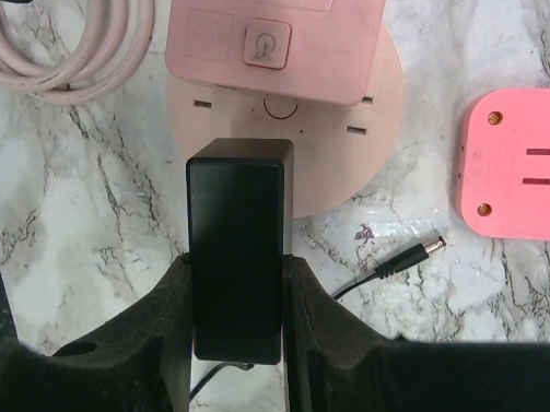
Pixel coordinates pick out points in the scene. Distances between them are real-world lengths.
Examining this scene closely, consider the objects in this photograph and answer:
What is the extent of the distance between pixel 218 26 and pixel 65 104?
0.135 meters

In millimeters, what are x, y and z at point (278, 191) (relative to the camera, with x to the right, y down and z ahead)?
(1, -4, 126)

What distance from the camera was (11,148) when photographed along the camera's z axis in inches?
9.03

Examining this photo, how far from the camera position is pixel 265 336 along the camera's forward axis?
13.7 centimetres

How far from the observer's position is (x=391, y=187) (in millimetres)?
211

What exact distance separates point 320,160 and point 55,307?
17.9 cm

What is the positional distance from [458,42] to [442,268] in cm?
10.7

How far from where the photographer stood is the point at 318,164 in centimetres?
18.3

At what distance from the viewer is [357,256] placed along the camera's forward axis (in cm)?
21.9

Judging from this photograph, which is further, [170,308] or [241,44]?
[241,44]

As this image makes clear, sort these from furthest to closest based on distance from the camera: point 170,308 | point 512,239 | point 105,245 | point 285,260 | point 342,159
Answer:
1. point 105,245
2. point 512,239
3. point 342,159
4. point 285,260
5. point 170,308

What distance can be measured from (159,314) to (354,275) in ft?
0.476

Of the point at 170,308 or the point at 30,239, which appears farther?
the point at 30,239

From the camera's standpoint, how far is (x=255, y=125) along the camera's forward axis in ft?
0.600

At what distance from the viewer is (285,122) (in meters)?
0.181

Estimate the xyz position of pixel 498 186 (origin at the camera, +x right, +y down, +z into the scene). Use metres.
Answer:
(0.097, -0.009, 0.188)

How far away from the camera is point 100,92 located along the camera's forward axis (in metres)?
0.215

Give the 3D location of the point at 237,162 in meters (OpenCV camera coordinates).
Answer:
(-0.011, -0.013, 0.125)

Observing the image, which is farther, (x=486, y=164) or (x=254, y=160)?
(x=486, y=164)

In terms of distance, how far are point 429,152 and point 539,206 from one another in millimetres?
52

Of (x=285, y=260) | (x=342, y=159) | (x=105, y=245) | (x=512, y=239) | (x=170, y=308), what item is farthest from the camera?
(x=105, y=245)

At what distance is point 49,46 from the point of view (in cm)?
21.6

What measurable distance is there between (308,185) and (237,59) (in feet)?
0.251
